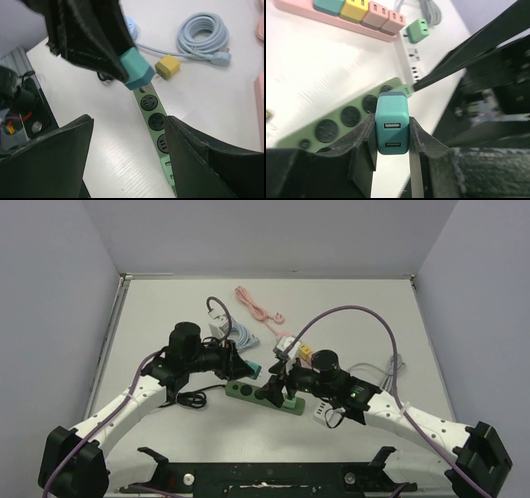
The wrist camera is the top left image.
> Give your best guess for how wide the yellow charger at pixel (167, 68) is.
5.1 centimetres
> How far is the light green plug at pixel (167, 170) away from the green power strip at pixel (149, 110)?
12.7 centimetres
> Which of the green power strip at pixel (149, 110) or the light green plug at pixel (167, 170) is the shorter distance from the camera?
the light green plug
